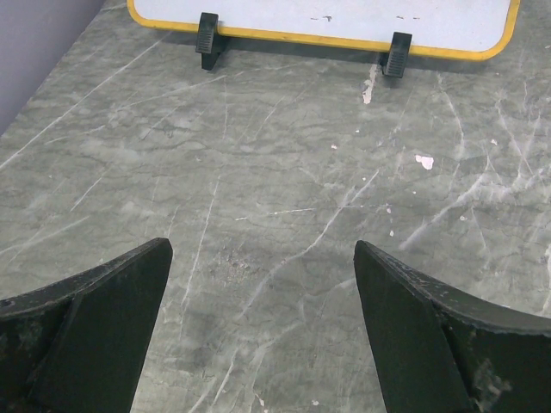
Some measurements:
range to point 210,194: 22.8cm.
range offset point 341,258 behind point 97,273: 10.0cm.
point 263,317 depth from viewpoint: 18.8cm.
